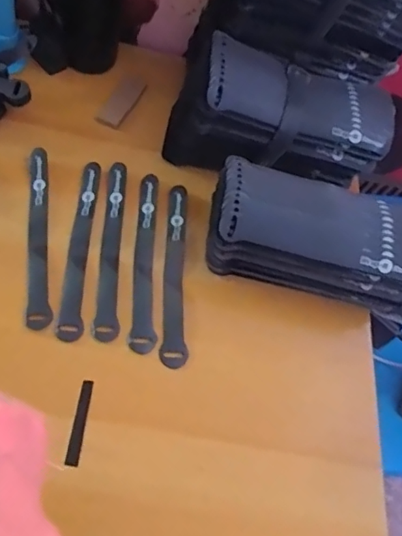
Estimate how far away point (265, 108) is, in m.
0.484
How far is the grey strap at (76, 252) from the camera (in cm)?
49.8
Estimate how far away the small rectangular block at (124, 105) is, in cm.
59.8
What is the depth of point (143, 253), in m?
0.500
